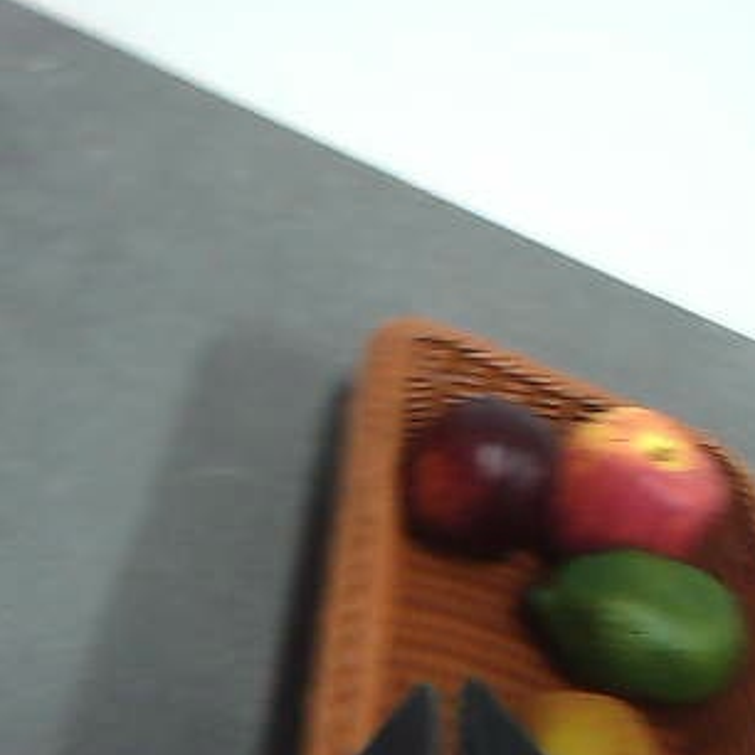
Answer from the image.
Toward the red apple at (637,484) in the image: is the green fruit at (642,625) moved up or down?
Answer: Up.
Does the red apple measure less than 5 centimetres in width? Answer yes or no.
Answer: No.
